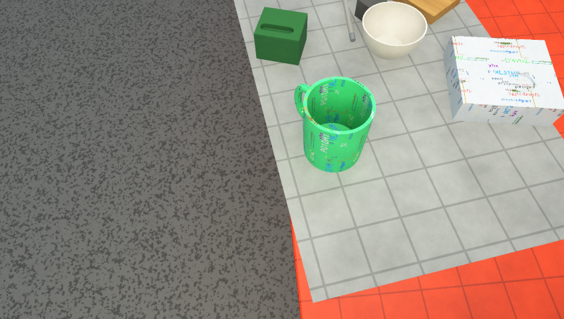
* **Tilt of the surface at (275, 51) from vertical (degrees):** 0
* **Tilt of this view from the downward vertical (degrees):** 30
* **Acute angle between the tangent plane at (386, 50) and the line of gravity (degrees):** 12
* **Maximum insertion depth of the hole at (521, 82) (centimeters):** 0.4
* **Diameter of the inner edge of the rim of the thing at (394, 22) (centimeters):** 8.9
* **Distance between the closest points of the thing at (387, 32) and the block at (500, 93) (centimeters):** 3.8
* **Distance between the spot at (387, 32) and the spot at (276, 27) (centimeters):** 18.1
